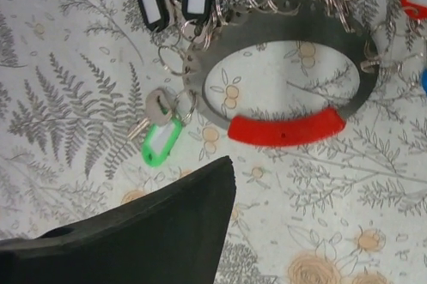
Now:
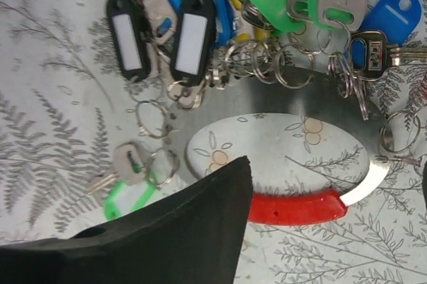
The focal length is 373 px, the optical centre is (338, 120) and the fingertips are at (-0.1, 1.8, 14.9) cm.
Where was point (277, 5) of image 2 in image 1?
out of view
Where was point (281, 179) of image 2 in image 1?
[285, 104]
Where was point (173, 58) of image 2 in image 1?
[184, 4]
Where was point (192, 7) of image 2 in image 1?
out of view
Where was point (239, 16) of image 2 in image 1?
out of view
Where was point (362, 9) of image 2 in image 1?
out of view
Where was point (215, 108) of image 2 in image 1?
[223, 46]
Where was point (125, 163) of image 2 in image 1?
[155, 108]
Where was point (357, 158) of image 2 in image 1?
[349, 74]
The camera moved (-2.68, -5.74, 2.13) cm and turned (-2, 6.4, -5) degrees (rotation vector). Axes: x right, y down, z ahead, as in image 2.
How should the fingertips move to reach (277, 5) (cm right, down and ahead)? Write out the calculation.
Match in image 1: out of view, so can't triangulate
Depth ~ 18.0 cm
Right of the camera = (x - centre x) * depth / focal length = (277 - 338) * 18.0 / 373 = -2.9 cm
Down from the camera = (y - centre y) * depth / focal length = (5 - 120) * 18.0 / 373 = -5.5 cm
From the fingertips = (right, down, depth) - fingertips = (-2.9, -5.5, 18.0) - (-0.1, 1.8, 14.9) = (-2.8, -7.3, 3.1) cm
Between the fingers? no
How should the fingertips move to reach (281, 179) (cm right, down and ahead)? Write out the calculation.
Match in image 1: (285, 104)
Lens distortion: small
Corrected for the turn = (285, 104) rotated by (2, -6.4, 5) degrees = (244, 84)
Disparity in y = 84 - 179 = -95 px
Pixels from centre = 84 - 120 = -36 px
Depth = (focal length * move down - pixels from centre * move ahead) / disparity = (373 * (-5.74) - (-36) * 2.13) / (-95) = (-2141.02 - (-76.68)) / (-95) = -2064.34 / (-95) = 21.7 cm
Right of the camera = (x - centre x) * depth / focal length = (281 - 338) * 21.7 / 373 = -3.3 cm
Down from the camera = (y - centre y) * depth / focal length = (179 - 120) * 21.7 / 373 = 3.4 cm
From the fingertips = (right, down, depth) - fingertips = (-3.3, 3.4, 21.7) - (-0.1, 1.8, 14.9) = (-3.2, 1.6, 6.8) cm
Between the fingers? no
